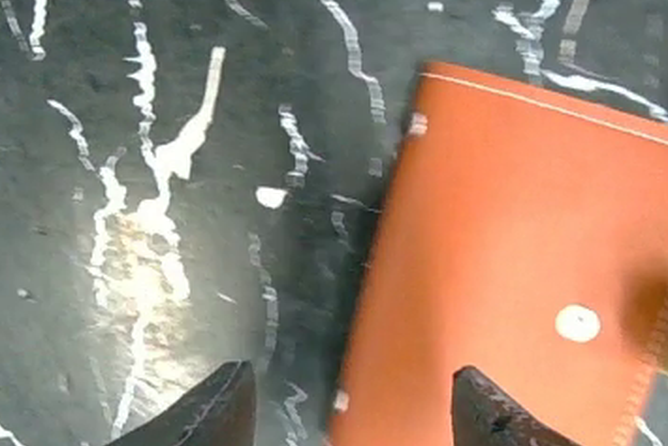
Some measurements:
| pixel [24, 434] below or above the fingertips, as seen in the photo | below |
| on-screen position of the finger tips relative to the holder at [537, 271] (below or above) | below |
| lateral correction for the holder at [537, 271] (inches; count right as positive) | 2 |
